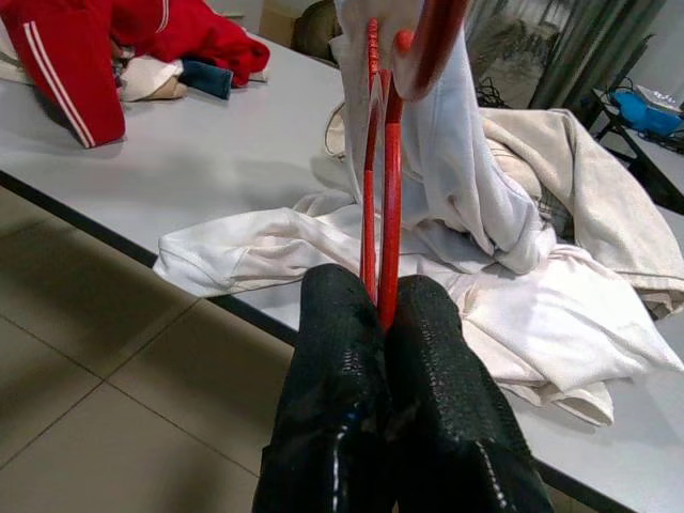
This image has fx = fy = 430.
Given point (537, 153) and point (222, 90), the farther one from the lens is point (222, 90).
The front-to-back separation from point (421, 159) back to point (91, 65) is 0.121 m.
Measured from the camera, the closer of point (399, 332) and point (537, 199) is point (399, 332).
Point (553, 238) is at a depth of 0.359 m.
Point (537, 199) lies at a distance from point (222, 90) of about 0.436 m.
